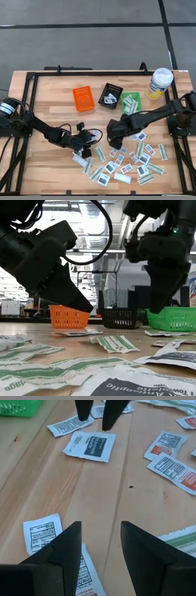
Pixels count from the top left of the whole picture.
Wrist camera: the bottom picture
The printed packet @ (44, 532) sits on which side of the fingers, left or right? The printed packet @ (44, 532)? left.
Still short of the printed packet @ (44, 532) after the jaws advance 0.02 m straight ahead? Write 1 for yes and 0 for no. 1
